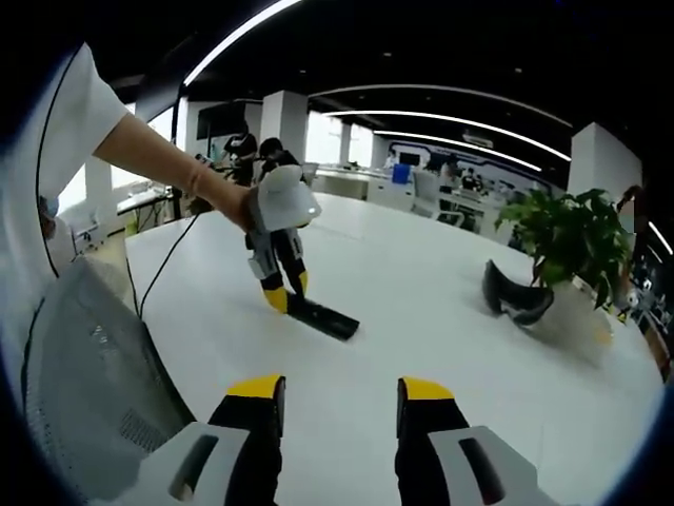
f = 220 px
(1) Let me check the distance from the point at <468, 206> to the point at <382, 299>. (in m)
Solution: 2.46
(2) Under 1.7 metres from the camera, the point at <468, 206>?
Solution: No.
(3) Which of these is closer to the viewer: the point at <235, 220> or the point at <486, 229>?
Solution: point at <235, 220>
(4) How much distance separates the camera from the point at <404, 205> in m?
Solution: 2.48
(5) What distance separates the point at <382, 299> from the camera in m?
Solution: 0.39
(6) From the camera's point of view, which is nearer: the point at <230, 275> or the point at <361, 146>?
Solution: point at <230, 275>
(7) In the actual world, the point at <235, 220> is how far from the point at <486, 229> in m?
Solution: 2.63
